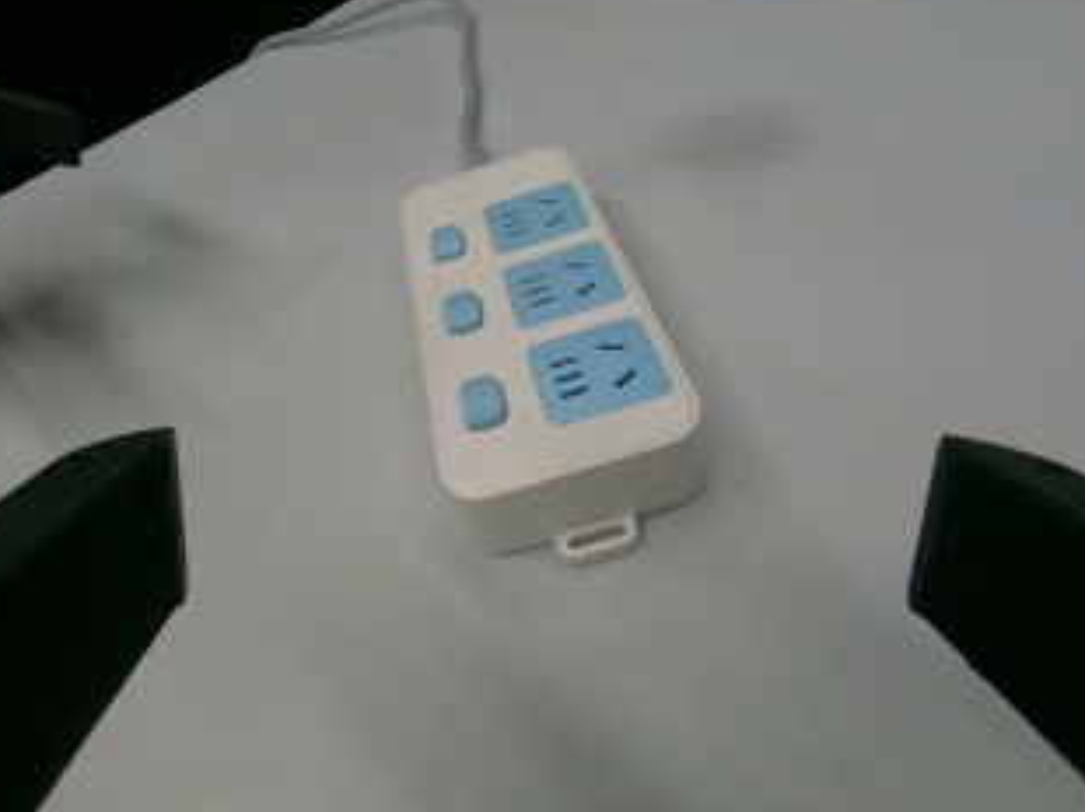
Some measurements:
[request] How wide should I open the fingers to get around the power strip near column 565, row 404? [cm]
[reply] 7.0 centimeters.
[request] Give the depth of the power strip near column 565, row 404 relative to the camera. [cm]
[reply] 20.8 centimeters.
